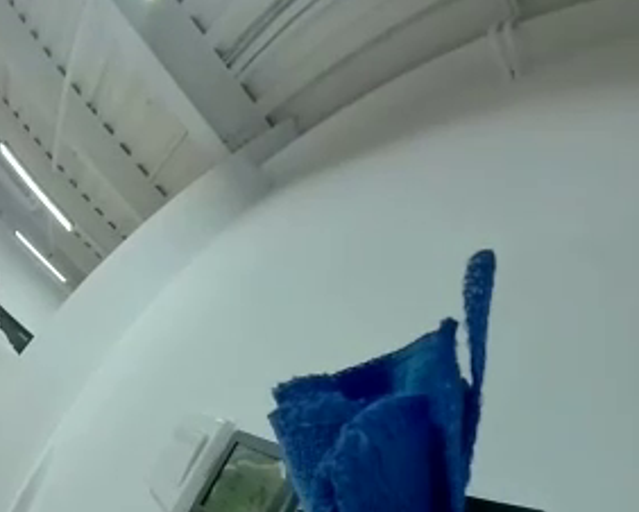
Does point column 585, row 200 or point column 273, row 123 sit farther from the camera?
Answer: point column 273, row 123
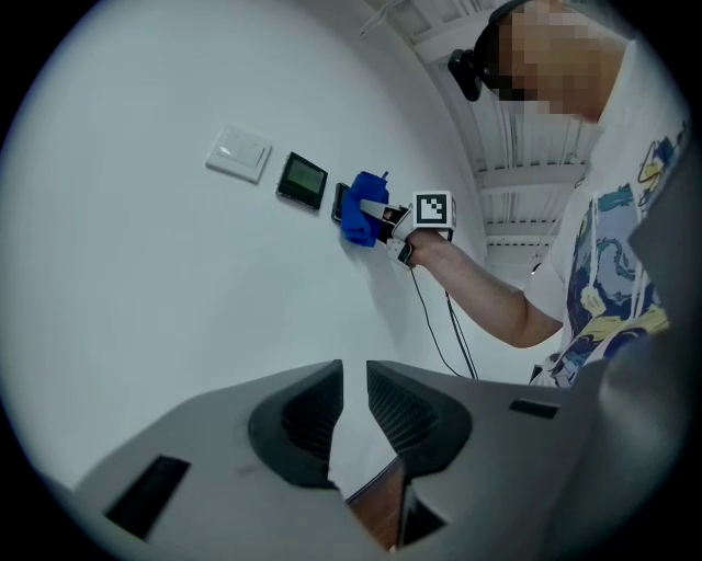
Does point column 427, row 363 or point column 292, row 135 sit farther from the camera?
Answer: point column 427, row 363
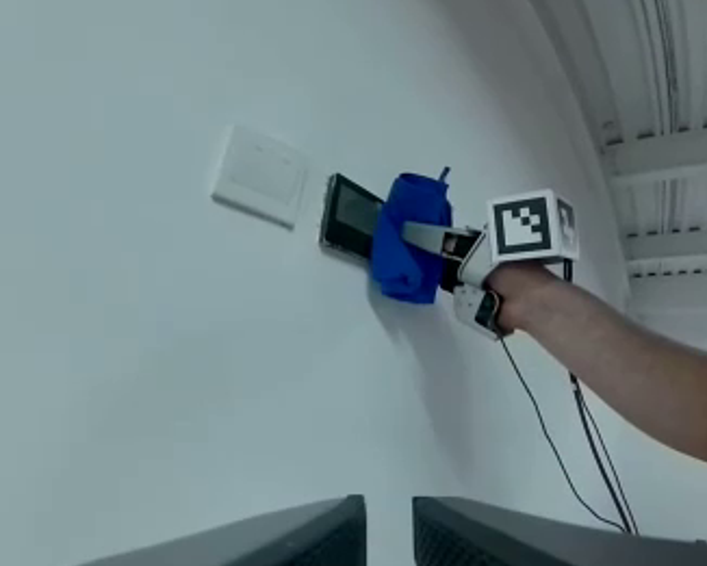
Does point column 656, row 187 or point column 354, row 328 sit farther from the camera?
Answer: point column 656, row 187
